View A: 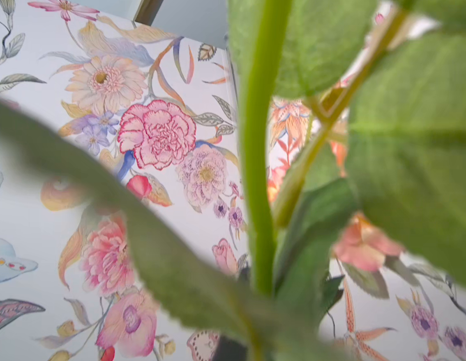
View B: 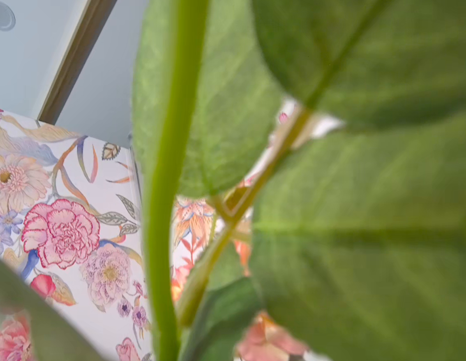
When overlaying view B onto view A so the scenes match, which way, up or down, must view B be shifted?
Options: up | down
up
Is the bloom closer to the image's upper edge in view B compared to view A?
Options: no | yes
no
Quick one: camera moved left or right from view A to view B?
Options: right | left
right
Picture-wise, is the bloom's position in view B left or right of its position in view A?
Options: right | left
left
